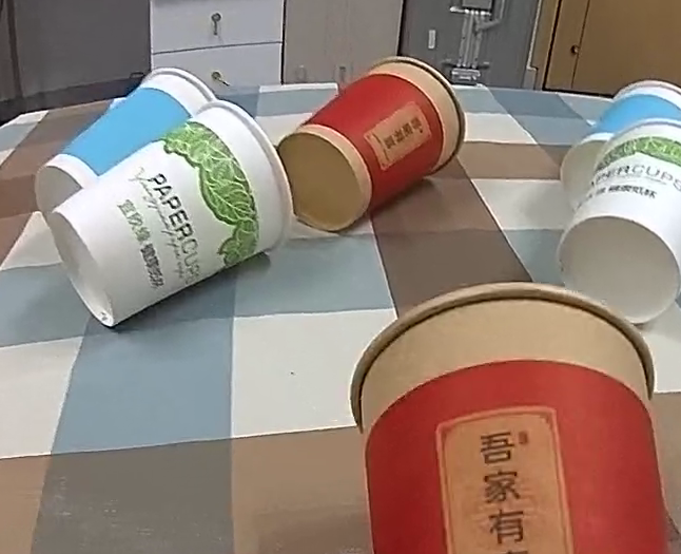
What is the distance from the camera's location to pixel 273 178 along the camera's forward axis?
0.26m

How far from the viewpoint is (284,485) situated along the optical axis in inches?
7.36

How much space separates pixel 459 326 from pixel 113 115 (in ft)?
0.80

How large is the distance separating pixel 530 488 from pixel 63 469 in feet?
0.53

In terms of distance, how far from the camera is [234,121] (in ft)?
0.87

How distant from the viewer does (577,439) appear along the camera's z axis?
103mm

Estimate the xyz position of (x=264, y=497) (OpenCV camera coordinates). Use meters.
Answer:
(-0.025, 0.063, 0.184)

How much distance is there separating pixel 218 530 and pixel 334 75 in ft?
5.26

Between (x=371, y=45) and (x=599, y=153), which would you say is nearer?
(x=599, y=153)

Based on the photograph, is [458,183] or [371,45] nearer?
[458,183]

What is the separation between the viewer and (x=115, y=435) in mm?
207

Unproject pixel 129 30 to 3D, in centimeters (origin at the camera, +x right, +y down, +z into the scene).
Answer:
(-69.5, -77.7, 186.1)

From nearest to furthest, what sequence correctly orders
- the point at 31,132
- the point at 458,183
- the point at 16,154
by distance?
1. the point at 458,183
2. the point at 16,154
3. the point at 31,132

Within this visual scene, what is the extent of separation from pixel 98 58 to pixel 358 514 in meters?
2.05

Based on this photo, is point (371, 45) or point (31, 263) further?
point (371, 45)

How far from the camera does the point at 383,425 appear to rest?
0.13m

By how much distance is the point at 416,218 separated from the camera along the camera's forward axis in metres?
0.33

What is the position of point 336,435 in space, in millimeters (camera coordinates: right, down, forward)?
(-2, 50, 205)

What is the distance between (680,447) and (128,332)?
8.43 inches

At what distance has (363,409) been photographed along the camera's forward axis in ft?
0.46

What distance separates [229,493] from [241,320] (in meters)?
0.09

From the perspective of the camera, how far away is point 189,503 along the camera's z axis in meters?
0.18

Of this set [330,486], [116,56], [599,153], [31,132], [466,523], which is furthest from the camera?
[116,56]
